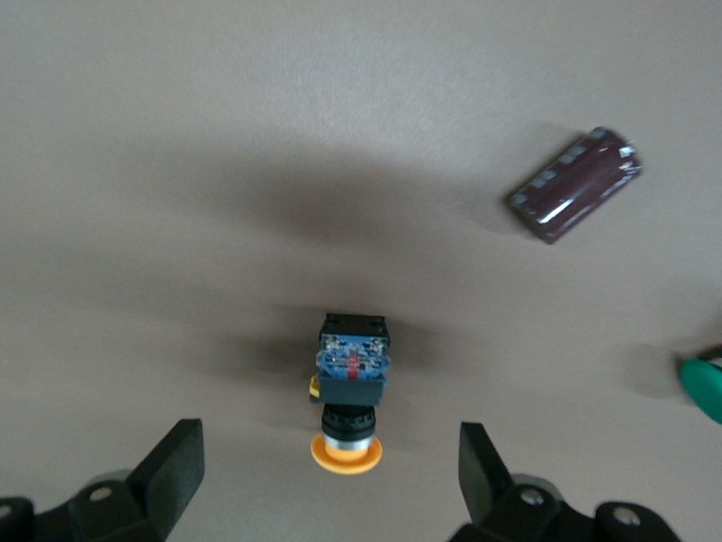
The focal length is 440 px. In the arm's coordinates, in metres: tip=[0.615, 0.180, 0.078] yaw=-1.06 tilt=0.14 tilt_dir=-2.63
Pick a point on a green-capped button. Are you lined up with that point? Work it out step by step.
Green-capped button: pixel (701, 375)
Going straight down, the gripper lands at: (340, 365)
Gap right in the image ≈ 0.193 m
Gap up in the image ≈ -0.015 m
Image right, in the arm's axes = (cos(yaw), sin(yaw)) = (cos(-1.06), sin(-1.06)) = (0.489, -0.872)
Image up, in the arm's axes = (-sin(yaw), cos(yaw)) = (0.872, 0.489)
Move = gap right × image right + gap up × image up = 0.193 × (0.489, -0.872) + (-0.015) × (0.872, 0.489) = (0.081, -0.176) m
Goal = tip + move = (0.615, 0.180) + (0.081, -0.176) = (0.696, 0.004) m
Distance to move = √(0.081² + (-0.176)²) = 0.194 m
Lined up (within 0.02 m)? 0.194 ≥ 0.02, so no
